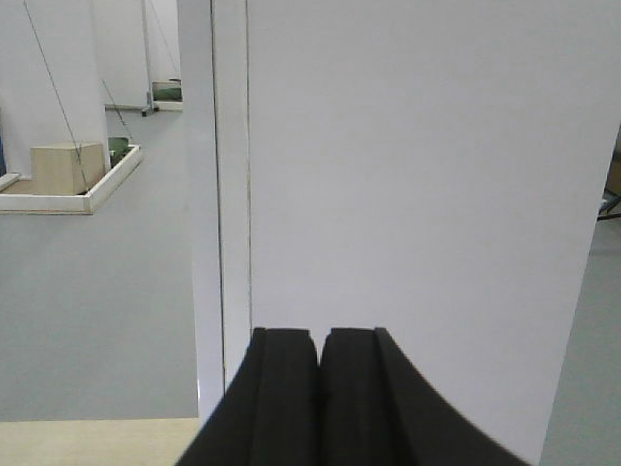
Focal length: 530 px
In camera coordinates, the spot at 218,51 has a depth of fifty centimetres.
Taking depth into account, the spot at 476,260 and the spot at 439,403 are fifty-five centimetres apart.
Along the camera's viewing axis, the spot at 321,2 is fifty centimetres out.
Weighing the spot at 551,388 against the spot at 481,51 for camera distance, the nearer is the spot at 481,51.
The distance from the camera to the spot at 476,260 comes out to sixty centimetres.
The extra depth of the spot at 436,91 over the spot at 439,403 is forty-five centimetres.
